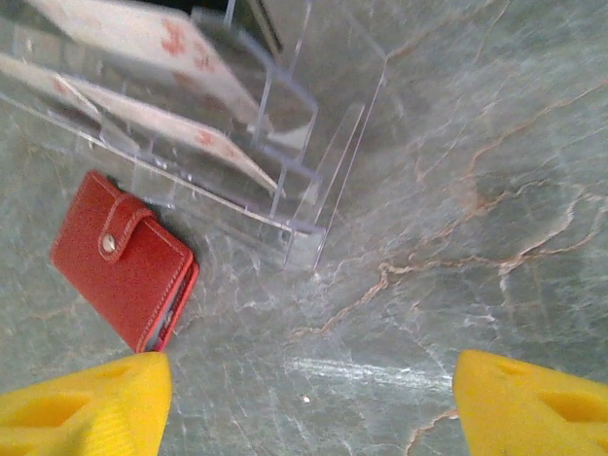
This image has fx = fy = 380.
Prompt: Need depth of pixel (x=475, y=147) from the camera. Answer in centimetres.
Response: 14.8

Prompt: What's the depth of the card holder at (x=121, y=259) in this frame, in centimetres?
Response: 23.1

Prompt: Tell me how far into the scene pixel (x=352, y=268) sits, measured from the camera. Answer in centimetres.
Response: 17.6

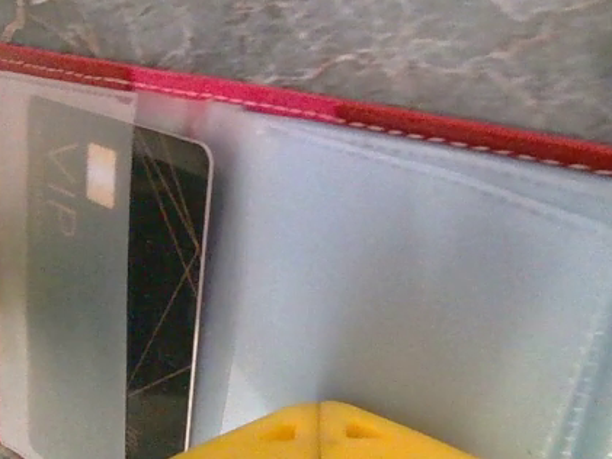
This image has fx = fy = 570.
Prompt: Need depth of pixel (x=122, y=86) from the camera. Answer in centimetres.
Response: 10.8

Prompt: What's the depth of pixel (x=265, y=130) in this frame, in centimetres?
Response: 9.2

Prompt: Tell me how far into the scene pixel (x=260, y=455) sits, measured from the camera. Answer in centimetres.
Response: 7.3

